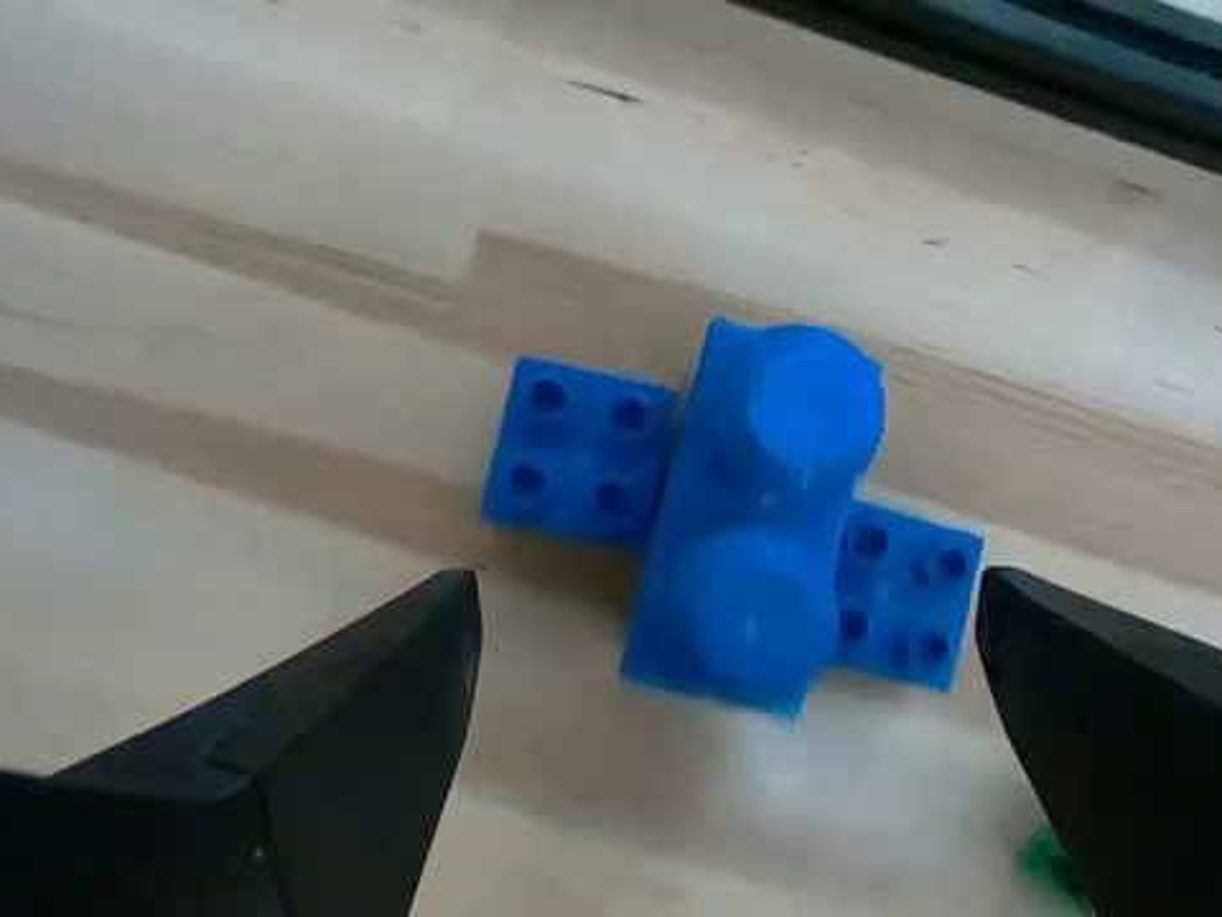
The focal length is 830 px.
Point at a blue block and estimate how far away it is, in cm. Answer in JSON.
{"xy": [584, 444], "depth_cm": 15.7}
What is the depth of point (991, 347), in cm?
19.0
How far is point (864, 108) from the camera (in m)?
0.19
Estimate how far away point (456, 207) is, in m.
0.18
